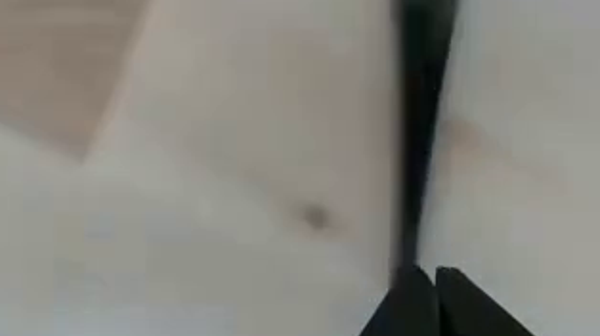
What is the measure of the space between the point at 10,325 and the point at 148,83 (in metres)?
0.070

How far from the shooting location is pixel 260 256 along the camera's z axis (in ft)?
0.451

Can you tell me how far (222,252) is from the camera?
0.453 ft

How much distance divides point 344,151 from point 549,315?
0.200 ft

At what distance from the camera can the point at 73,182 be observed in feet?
0.445

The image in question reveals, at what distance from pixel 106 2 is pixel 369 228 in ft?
0.224

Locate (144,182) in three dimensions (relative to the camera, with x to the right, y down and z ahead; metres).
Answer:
(-0.032, 0.003, 0.134)

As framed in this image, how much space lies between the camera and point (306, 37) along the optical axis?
12.0 cm

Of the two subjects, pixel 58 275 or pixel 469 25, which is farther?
pixel 58 275

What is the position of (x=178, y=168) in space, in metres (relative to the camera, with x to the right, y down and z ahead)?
(-0.025, 0.000, 0.132)

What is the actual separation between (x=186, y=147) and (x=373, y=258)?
0.046 m

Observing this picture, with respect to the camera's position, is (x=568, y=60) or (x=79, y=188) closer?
(x=568, y=60)

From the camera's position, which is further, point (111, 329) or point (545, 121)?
point (111, 329)

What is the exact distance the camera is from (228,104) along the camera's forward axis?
12.6 centimetres

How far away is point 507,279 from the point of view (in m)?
0.133

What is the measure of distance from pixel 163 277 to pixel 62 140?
0.036 metres

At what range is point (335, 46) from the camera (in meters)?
0.120

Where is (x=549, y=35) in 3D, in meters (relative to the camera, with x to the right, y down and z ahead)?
(0.048, -0.025, 0.114)

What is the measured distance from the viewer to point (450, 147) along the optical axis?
4.88 inches

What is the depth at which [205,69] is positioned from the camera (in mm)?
124

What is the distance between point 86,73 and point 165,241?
0.038 metres
